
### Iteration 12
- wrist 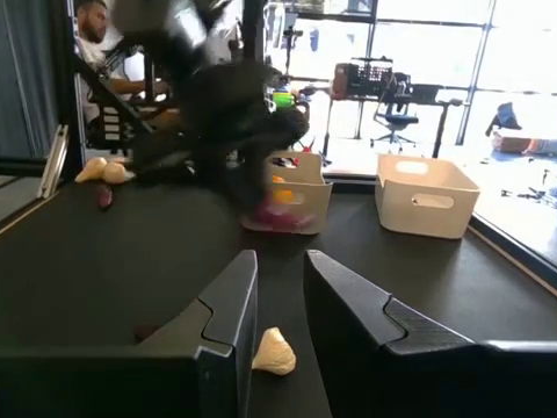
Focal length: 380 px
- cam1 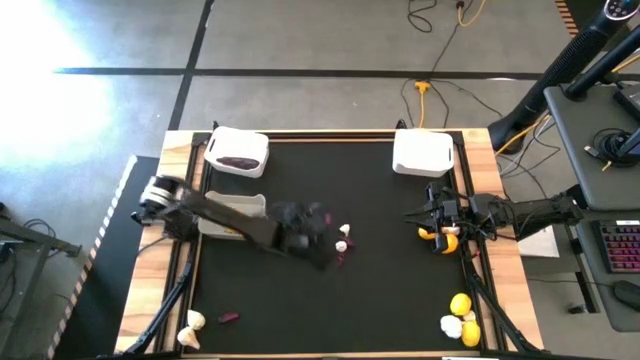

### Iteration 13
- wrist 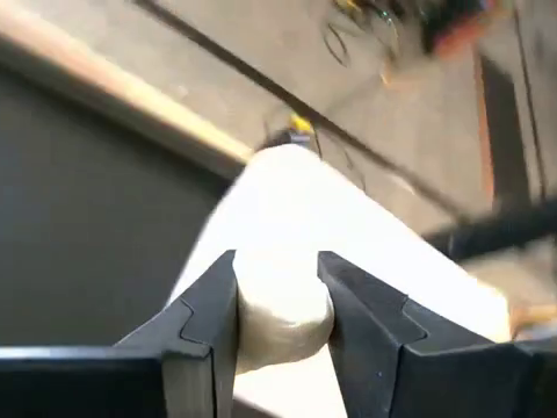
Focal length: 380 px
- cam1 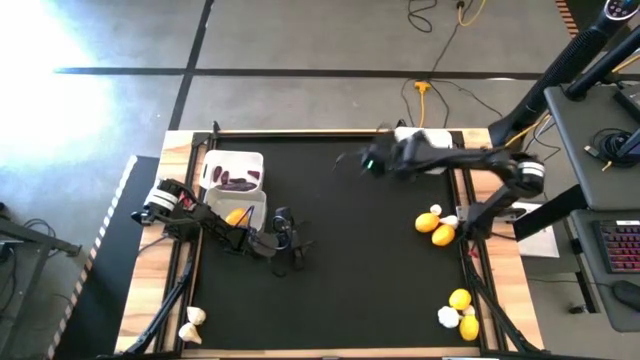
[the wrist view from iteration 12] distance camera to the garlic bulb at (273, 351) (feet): 1
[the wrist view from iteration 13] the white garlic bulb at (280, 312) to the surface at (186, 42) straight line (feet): 5
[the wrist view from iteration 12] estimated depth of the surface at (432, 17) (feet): 11
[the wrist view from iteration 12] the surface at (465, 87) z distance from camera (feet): 12
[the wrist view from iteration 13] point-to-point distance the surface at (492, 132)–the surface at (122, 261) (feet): 9
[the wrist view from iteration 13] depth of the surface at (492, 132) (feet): 8
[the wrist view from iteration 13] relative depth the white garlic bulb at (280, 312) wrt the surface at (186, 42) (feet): -4
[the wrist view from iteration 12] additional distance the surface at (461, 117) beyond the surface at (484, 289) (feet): 10
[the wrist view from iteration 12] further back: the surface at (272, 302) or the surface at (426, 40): surface at (426, 40)
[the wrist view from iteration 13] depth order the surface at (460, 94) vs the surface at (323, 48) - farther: surface at (460, 94)
